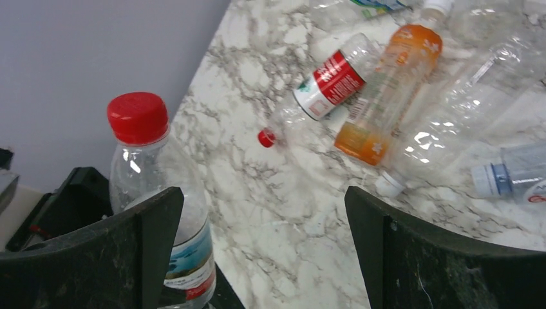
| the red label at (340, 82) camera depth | 15.2 inches. |
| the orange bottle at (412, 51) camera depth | 12.7 inches. |
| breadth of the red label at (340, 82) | 2.0 inches. |
